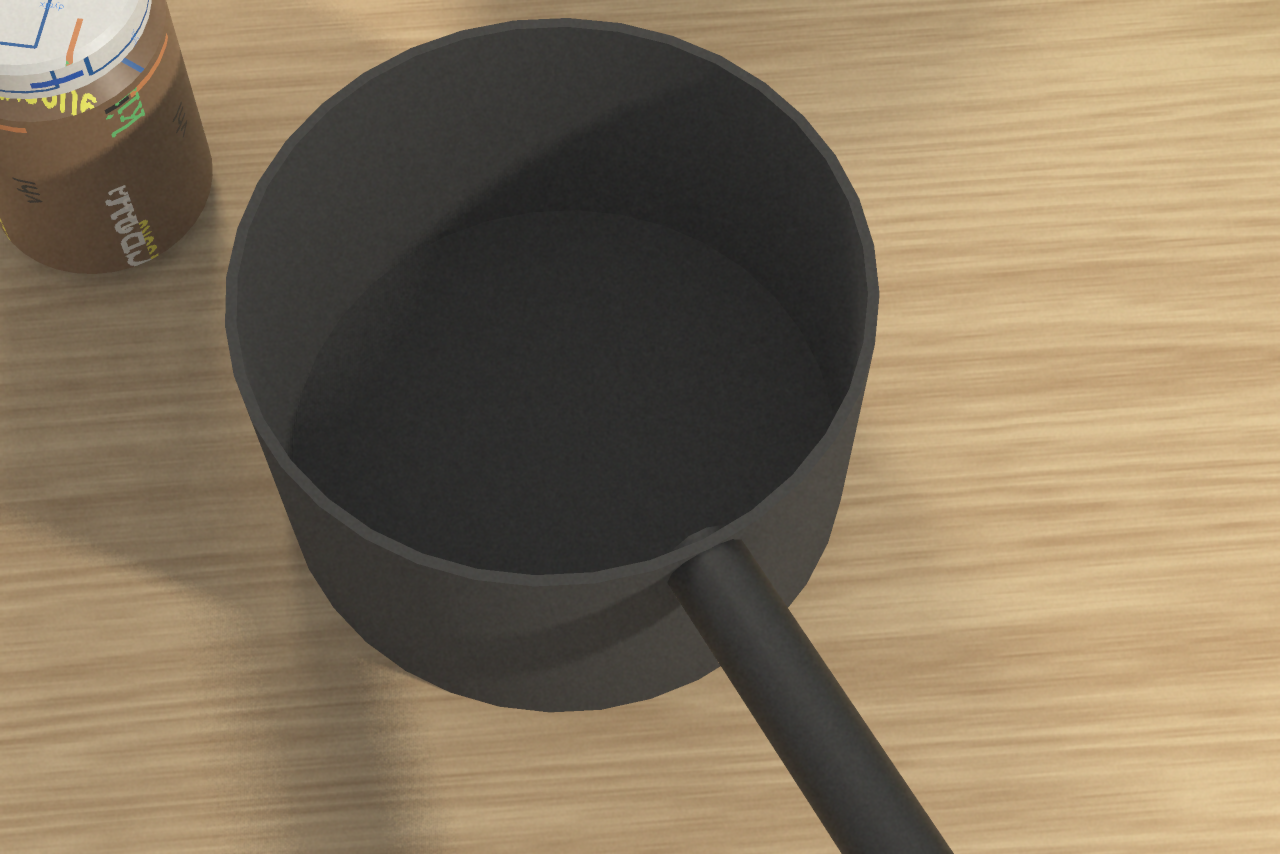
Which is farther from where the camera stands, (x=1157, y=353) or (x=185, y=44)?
(x=185, y=44)

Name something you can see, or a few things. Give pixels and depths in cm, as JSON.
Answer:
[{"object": "pot", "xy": [573, 381], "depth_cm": 73.7}]

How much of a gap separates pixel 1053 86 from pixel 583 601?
0.883 feet

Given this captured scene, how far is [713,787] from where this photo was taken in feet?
2.24

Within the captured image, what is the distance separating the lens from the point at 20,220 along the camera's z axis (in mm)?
732

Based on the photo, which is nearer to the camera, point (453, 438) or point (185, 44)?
point (453, 438)

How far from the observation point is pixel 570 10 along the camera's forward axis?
2.632 feet

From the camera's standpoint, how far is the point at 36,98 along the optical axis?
2.221 ft

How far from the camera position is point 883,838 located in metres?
0.56

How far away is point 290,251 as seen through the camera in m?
0.69

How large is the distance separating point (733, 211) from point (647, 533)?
99 mm

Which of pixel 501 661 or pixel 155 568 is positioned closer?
pixel 501 661

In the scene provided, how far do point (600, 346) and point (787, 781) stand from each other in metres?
0.14

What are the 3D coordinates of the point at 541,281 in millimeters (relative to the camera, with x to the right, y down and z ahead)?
(-30, -44, 752)

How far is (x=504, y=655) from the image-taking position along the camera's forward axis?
2.152 ft

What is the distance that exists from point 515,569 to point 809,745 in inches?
6.05

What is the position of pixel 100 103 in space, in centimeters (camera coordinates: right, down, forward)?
(-14.8, -8.9, 68.1)

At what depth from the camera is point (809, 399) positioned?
733mm
